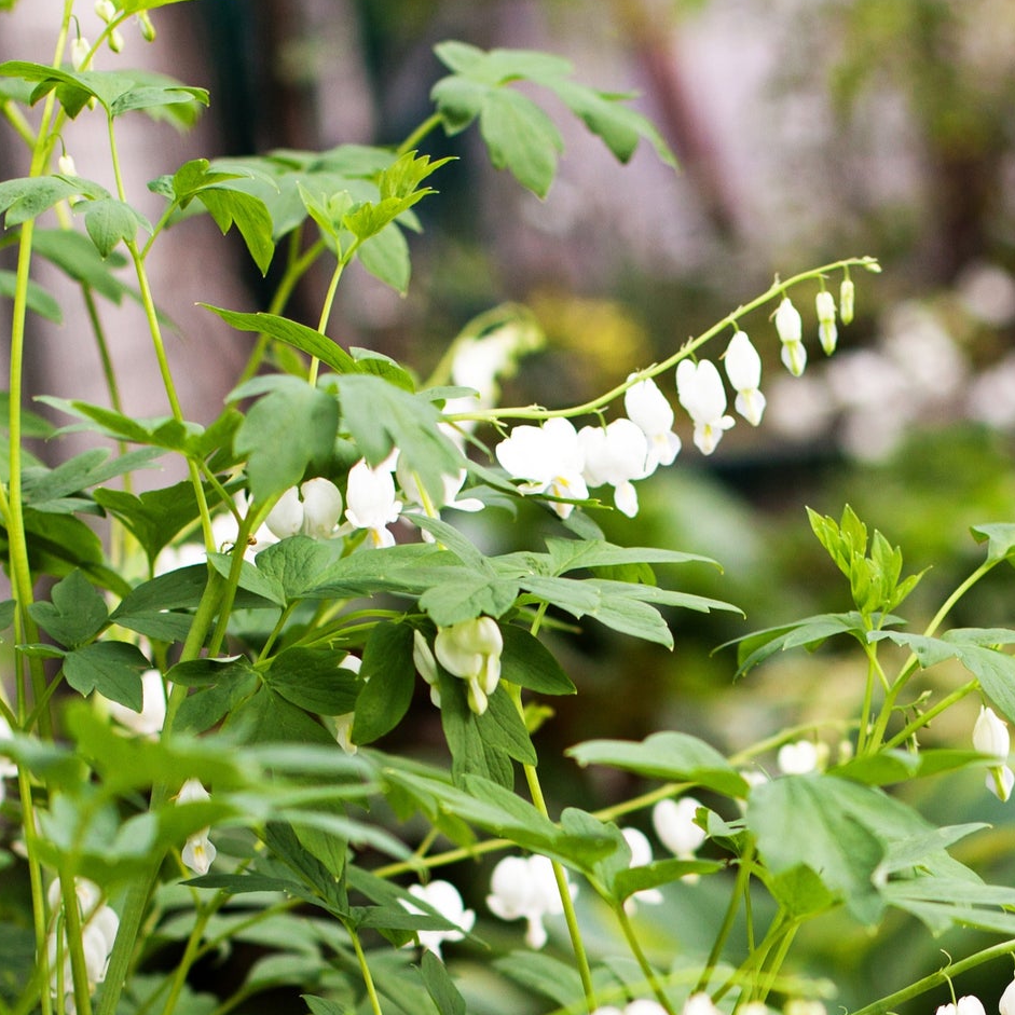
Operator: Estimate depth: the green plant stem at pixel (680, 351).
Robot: 67.6 cm.
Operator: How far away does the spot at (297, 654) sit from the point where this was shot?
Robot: 65.2 cm.
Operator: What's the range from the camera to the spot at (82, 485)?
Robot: 69.7 cm.
